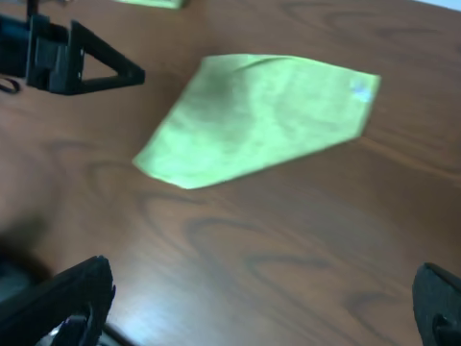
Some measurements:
(1) How far does the camera sit from the cloth located at (266,109)? In mm, please. A rough figure will do.
Solution: 520 mm
(2) lateral offset of the cloth located at (266,109) from the gripper fingers? In mm, please. A rough figure will do.
Solution: Right 7 mm
